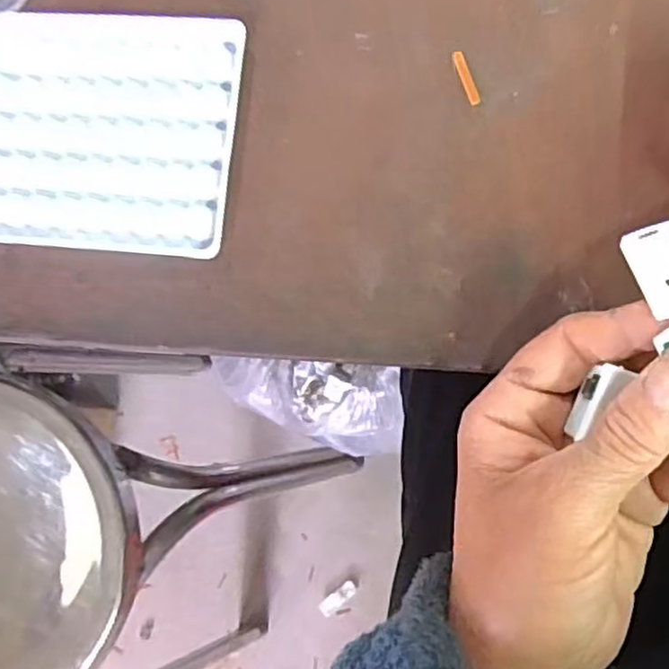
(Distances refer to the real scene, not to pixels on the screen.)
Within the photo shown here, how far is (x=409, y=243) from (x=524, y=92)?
7.2cm

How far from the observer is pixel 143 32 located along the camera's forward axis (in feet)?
1.03

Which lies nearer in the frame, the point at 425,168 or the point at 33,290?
the point at 425,168

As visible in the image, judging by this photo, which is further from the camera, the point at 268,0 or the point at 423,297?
the point at 268,0

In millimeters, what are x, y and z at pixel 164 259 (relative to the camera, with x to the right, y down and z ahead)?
(-63, -28, 297)

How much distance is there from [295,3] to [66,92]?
0.10 meters

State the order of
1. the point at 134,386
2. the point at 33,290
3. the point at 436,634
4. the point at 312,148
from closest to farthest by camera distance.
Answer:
the point at 436,634 < the point at 312,148 < the point at 33,290 < the point at 134,386

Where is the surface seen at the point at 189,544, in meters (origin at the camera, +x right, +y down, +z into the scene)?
(-0.193, 0.295, 1.022)

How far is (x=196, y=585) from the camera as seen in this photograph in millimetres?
1041

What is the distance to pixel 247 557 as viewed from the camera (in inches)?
40.41

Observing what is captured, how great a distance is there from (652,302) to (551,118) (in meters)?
0.10

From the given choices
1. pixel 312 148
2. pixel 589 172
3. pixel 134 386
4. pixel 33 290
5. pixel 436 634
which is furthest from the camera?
pixel 134 386

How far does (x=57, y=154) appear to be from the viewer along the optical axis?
32.2 centimetres

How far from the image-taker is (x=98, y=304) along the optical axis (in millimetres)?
311

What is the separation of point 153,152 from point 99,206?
31 millimetres

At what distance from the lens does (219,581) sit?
1039 mm

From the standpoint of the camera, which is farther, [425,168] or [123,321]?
[123,321]

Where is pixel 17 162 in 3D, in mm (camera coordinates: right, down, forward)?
(-126, -69, 327)

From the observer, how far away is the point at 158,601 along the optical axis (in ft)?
3.45

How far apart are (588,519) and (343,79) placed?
0.19 metres

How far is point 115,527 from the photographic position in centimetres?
57.4

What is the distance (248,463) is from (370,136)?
22.95 inches

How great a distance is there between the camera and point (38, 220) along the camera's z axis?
0.32 metres
